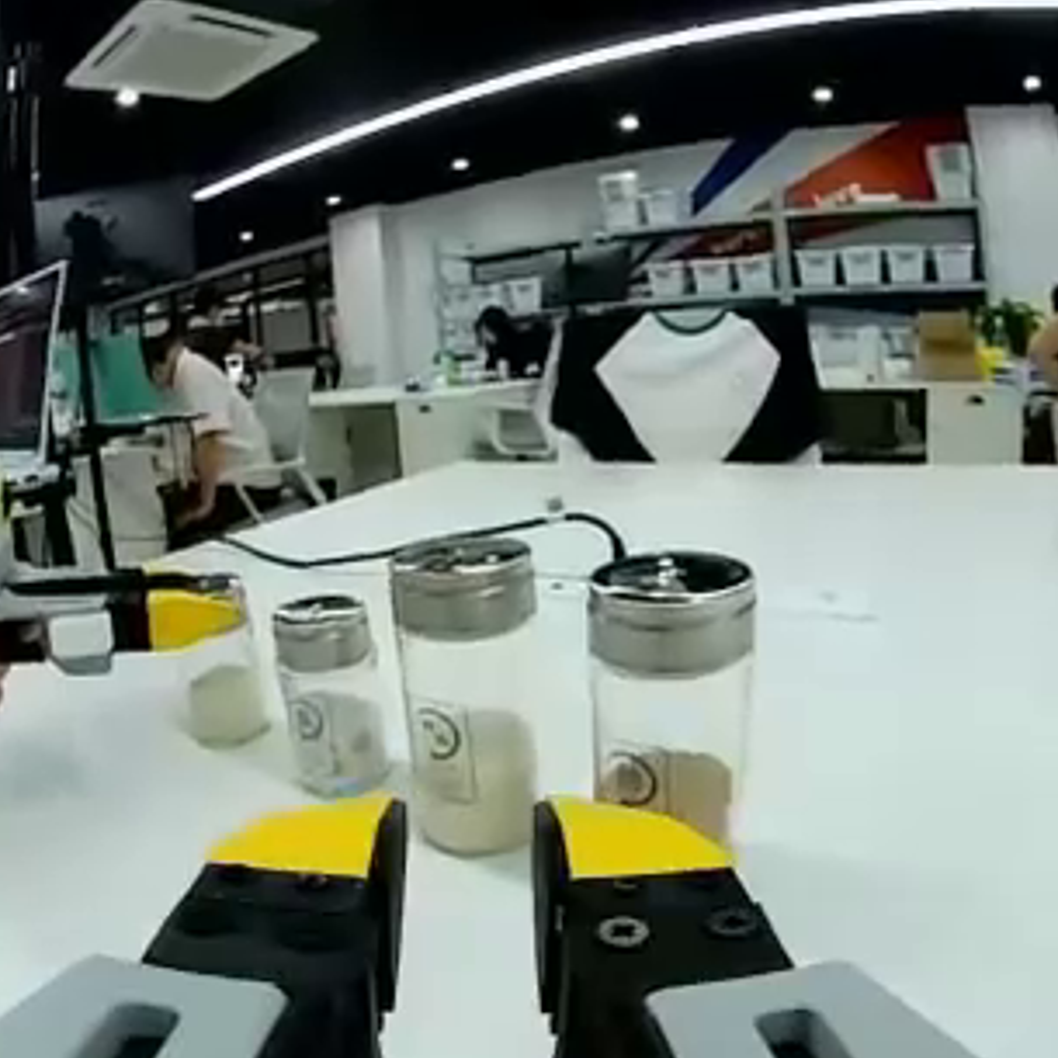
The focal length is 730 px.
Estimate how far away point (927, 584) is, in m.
0.48
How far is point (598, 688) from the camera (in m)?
0.22
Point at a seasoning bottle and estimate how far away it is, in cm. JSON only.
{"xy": [671, 612], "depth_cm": 20.1}
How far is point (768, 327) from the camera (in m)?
1.18
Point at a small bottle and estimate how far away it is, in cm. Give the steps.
Pixel: (324, 646)
Endpoints: (286, 702), (376, 689)
Apparent size = √((376 − 286)² + (702 − 689)²) = 91 px
Actual size ≈ 4.1 cm
Distance from the camera = focal length × actual size / apparent size = 730 × 4.1 / 91 = 32.9 cm
